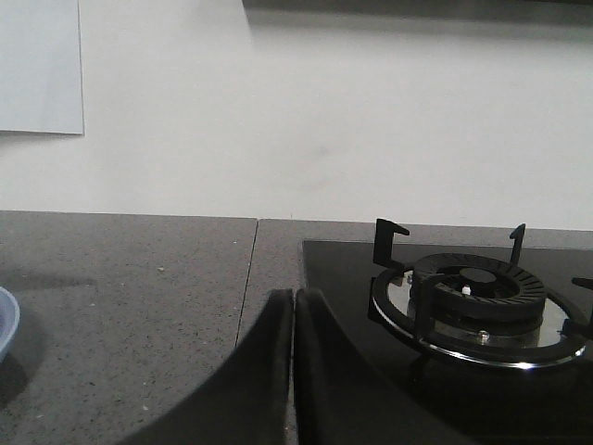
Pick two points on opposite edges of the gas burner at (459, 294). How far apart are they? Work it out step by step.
Physical size: about 17.9 cm
Endpoints: (371, 291), (566, 298)
Size in pixels = sqrt((566 - 371)^2 + (298 - 291)^2) = 195 px
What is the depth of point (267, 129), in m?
0.650
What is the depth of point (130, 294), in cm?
44.1
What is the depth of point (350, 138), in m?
0.657
